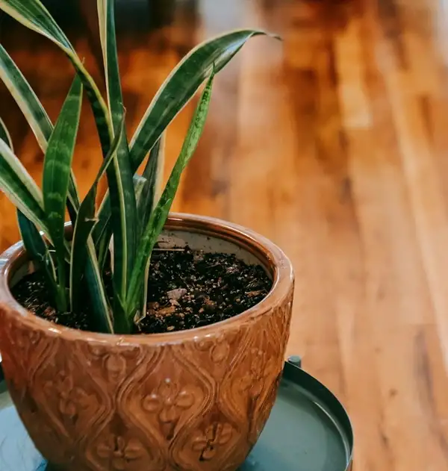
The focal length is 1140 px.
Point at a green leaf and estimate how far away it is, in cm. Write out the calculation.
Pixel: (166, 203)
Edge pixels: (128, 315), (213, 75)
Span in the image = √((213 − 128)² + (315 − 75)²) = 255 px
Physical span ≈ 20.0 cm
Depth = focal length × physical span / span in the image = 1140 × 20.0 / 255 = 89.4 cm
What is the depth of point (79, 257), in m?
0.906
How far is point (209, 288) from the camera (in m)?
0.988
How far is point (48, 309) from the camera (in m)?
0.944
